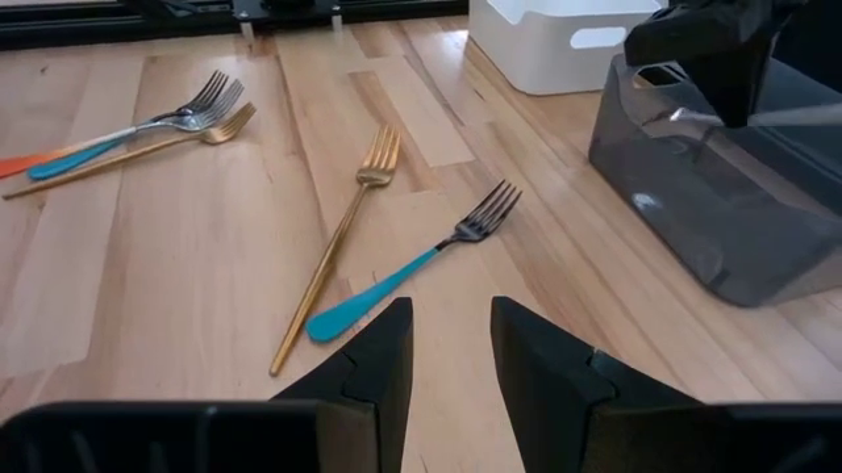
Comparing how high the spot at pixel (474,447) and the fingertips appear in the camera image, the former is lower.
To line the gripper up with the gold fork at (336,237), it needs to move 7 centimeters left.
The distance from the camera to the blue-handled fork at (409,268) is 27 centimeters.
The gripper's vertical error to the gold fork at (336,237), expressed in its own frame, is 4 centimeters down.
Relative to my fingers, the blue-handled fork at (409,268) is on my left.
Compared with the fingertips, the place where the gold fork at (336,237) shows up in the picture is higher.
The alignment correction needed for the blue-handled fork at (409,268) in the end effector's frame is 2 centimeters left and 6 centimeters down.
